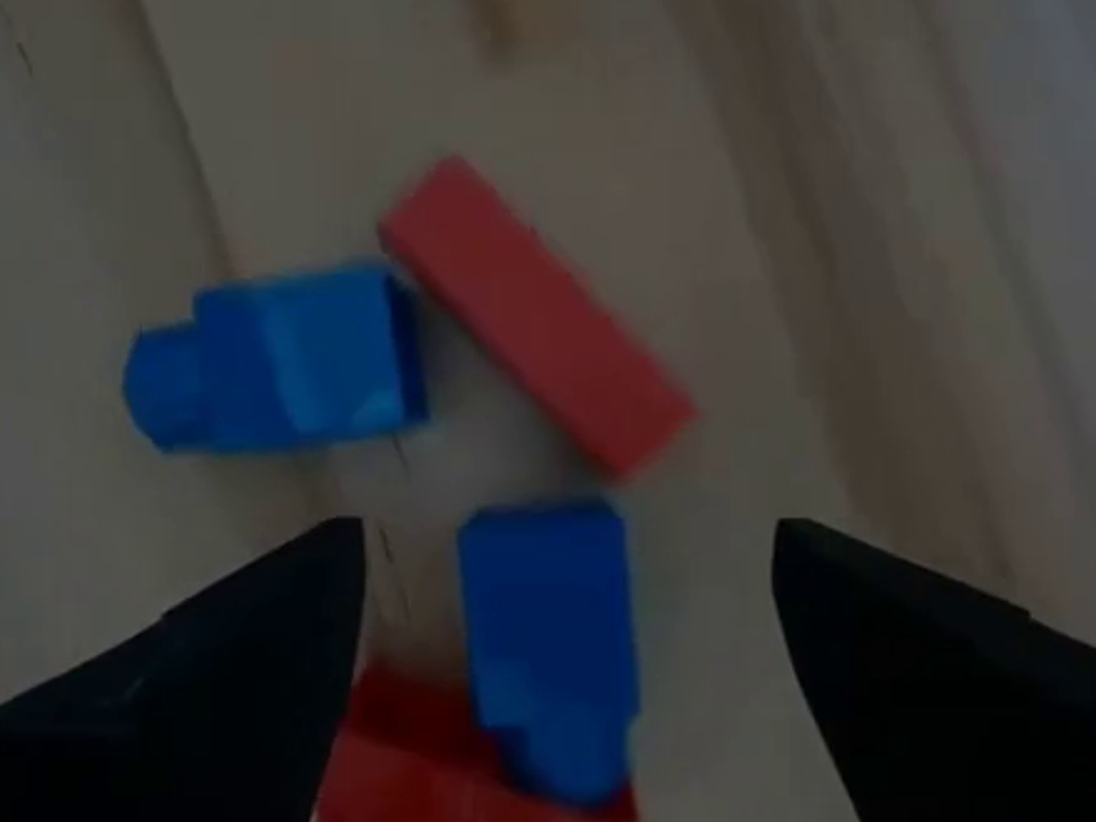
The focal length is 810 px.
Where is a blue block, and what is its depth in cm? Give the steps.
Location: (287, 372)
Endpoints: (257, 282), (284, 447)
Apparent span = √((284 - 257)² + (447 - 282)²) = 167 px
True span ≈ 3.2 cm
Depth = focal length · true span / apparent span = 810 · 3.2 / 167 = 15.5 cm
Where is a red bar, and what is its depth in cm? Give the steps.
Location: (477, 255)
Endpoints: (415, 194), (661, 444)
Apparent span = √((661 - 415)² + (444 - 194)²) = 351 px
True span ≈ 7.4 cm
Depth = focal length · true span / apparent span = 810 · 7.4 / 351 = 17.1 cm
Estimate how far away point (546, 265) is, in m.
0.17
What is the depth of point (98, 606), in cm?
19.0
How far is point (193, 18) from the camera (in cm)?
18.9
